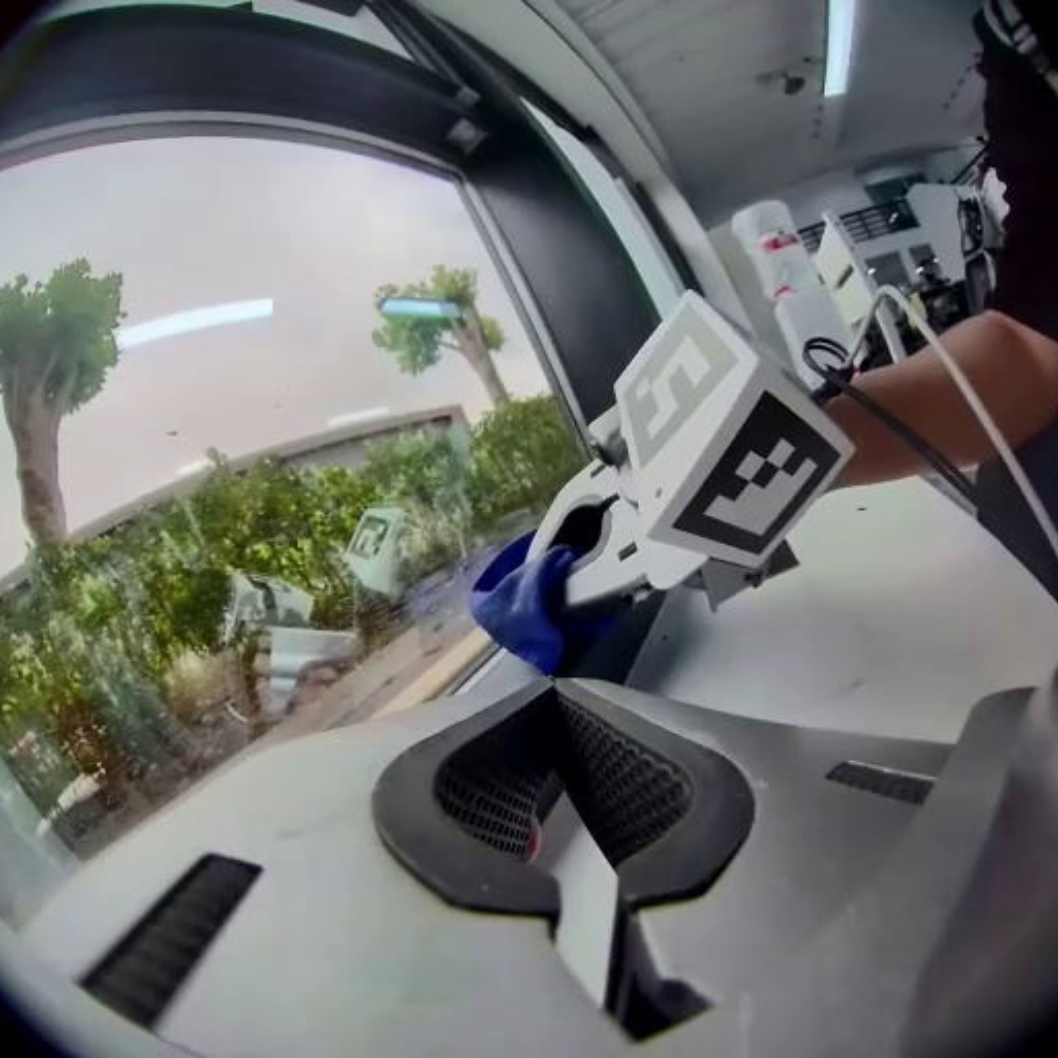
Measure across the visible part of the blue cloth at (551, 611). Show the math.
Real span ≈ 8.9 cm
Edges: (496, 556), (584, 644)
Span in pixels = √((584 − 496)² + (644 − 556)²) = 124 px
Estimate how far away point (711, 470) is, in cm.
8.6
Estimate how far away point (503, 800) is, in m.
0.072
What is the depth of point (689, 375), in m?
0.094
